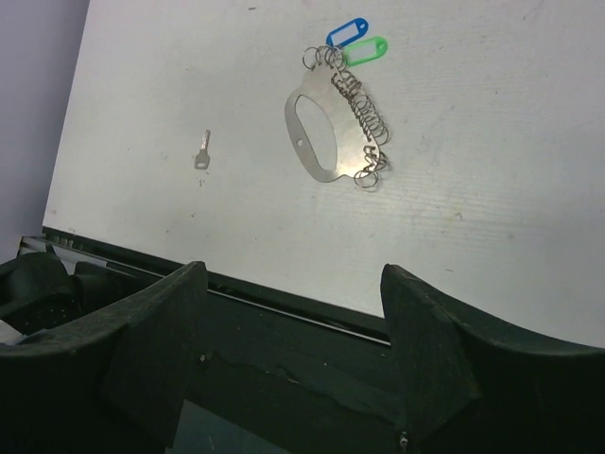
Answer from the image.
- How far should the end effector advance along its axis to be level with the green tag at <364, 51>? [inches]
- Approximately 12.4 in
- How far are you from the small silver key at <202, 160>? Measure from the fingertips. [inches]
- Approximately 14.9 in
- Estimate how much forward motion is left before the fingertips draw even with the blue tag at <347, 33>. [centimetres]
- Approximately 34.2 cm
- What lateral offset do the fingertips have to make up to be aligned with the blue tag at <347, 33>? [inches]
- 2.1 in right
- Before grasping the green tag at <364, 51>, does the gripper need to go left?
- No
